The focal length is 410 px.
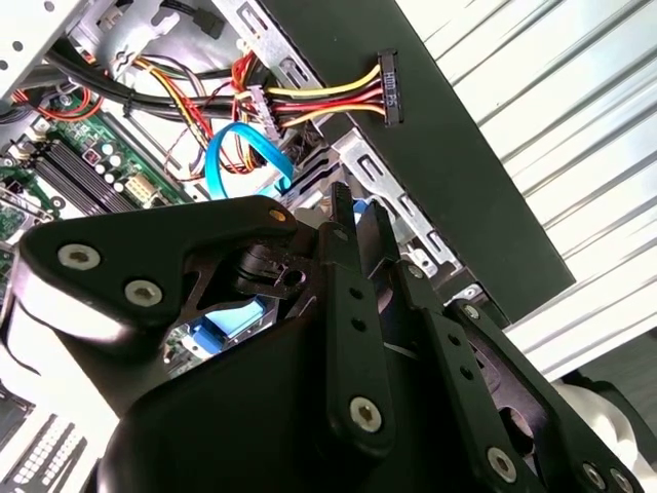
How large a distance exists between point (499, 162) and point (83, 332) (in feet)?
0.50

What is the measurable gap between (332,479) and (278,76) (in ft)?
0.44

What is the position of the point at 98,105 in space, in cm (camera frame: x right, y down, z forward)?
(-16.3, -9.9, 28.6)

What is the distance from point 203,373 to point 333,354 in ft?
0.07

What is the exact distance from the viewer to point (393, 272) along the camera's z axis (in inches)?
4.86

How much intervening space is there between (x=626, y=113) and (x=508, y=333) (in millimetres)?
226

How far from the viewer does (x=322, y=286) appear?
0.309 ft

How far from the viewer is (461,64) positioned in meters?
0.31

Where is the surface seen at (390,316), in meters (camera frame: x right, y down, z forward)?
(0.018, 0.020, 0.113)

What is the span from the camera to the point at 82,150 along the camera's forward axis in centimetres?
31.2

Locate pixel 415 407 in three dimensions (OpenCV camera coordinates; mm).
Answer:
(18, 32, 81)

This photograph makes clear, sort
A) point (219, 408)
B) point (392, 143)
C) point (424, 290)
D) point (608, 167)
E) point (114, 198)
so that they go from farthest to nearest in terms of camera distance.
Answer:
point (608, 167) → point (114, 198) → point (392, 143) → point (424, 290) → point (219, 408)

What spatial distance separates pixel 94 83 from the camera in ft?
0.79

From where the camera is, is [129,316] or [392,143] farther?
[392,143]

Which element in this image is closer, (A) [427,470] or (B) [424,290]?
(A) [427,470]

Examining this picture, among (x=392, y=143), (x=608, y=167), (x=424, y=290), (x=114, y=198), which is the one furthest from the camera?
(x=608, y=167)

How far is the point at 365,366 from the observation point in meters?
0.07

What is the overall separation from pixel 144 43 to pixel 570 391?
54.9 centimetres

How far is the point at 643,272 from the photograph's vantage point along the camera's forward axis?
0.39 meters

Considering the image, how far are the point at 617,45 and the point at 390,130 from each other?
0.871 feet

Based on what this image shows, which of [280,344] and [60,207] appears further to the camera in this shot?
[60,207]

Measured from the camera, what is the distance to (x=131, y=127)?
1.038 ft

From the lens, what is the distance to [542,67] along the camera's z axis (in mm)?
309
